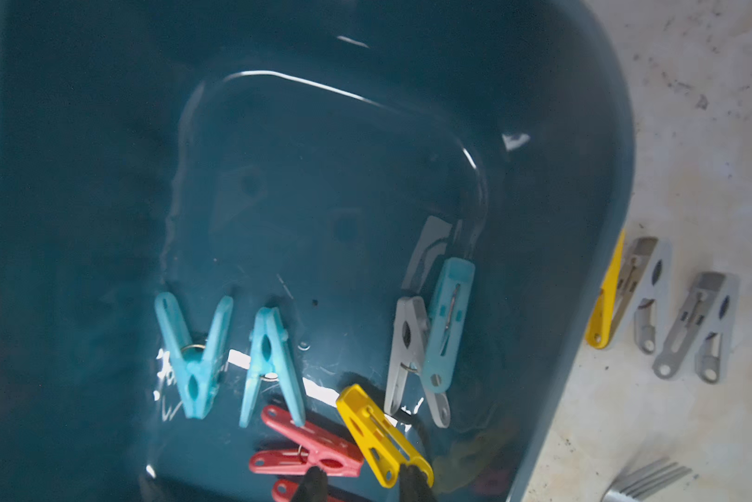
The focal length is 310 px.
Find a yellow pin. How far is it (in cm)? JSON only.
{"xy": [378, 432], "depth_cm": 15.1}
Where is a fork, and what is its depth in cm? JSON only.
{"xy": [633, 484], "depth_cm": 18.3}
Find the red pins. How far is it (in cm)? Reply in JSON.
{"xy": [311, 451], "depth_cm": 15.5}
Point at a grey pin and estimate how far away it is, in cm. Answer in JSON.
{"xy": [408, 345], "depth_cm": 14.7}
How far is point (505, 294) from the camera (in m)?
0.13
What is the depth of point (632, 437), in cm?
17.8
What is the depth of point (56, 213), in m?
0.09
